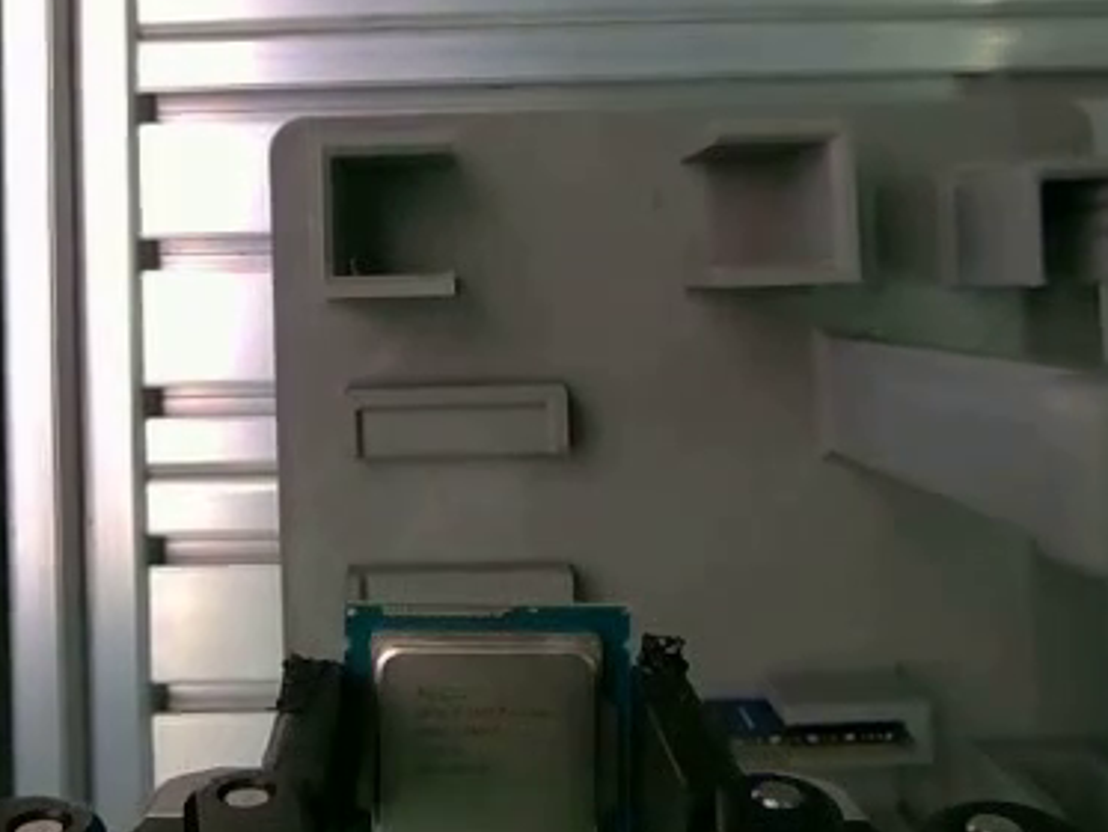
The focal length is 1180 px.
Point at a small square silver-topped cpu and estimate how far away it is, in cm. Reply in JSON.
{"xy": [488, 714], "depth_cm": 14.9}
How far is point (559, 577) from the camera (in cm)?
29.9
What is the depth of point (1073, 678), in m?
0.31
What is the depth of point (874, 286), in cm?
30.9
